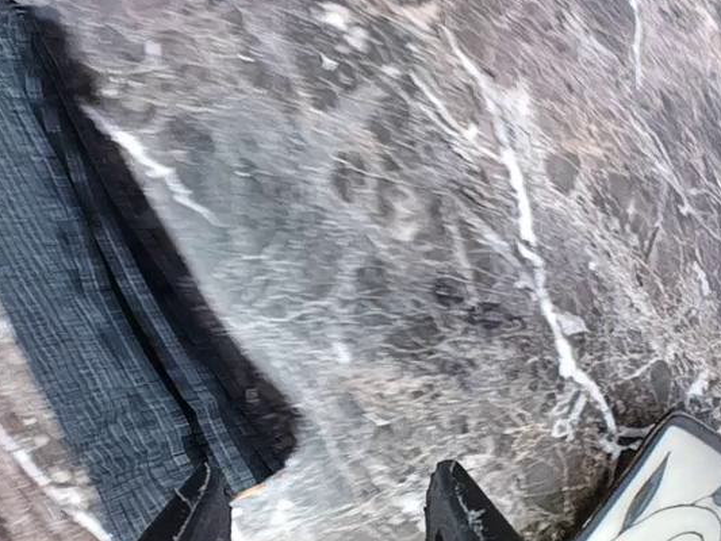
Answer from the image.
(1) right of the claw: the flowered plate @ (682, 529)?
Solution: yep
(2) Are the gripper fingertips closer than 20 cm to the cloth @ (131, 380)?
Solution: yep
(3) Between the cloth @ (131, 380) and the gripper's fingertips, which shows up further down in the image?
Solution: the gripper's fingertips
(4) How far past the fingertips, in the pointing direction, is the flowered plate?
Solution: 1.8 cm
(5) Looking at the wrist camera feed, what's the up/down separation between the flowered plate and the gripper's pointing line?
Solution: down by 8.1 cm
